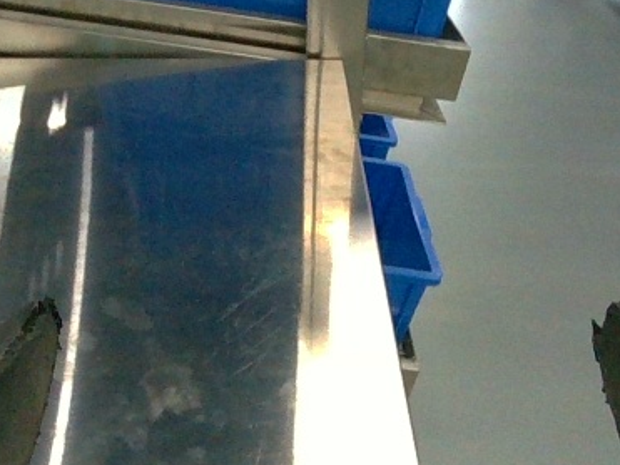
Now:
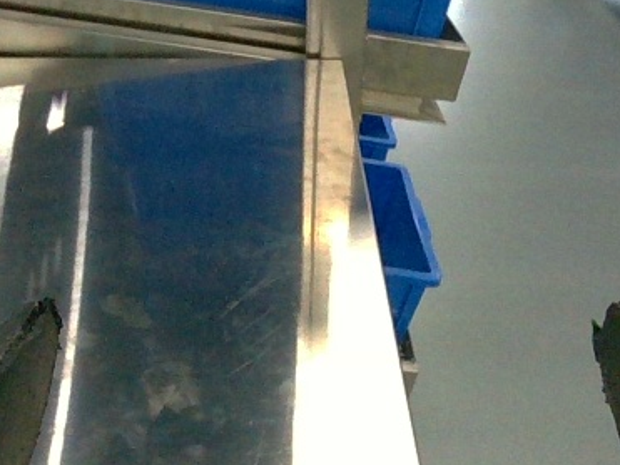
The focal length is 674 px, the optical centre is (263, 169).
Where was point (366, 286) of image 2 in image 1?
[367, 287]
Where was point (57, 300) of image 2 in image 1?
[58, 301]
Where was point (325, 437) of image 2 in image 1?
[325, 439]
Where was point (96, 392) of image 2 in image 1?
[97, 394]
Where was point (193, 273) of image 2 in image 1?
[193, 275]
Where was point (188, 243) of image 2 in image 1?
[188, 244]
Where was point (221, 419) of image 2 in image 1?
[222, 421]
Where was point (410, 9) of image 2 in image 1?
[410, 8]
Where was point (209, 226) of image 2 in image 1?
[210, 227]
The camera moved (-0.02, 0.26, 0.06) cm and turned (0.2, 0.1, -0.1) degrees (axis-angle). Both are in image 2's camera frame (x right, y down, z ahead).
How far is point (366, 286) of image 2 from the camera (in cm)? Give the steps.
Same point in image 1: (367, 287)
Lens distortion: small
Without the rotation = (367, 287) rotated by (-0.2, -0.1, 0.1) degrees = (366, 290)
Shift in y = 290 - 286 = 4 px, too small to triangulate
Depth by eye ≈ 41.8 cm
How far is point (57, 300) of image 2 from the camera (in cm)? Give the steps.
Same point in image 1: (58, 301)
Lens distortion: small
Without the rotation = (58, 301) rotated by (-0.2, -0.1, 0.1) degrees = (56, 303)
Shift in y = 303 - 300 = 3 px, too small to triangulate
Depth by eye ≈ 40.6 cm
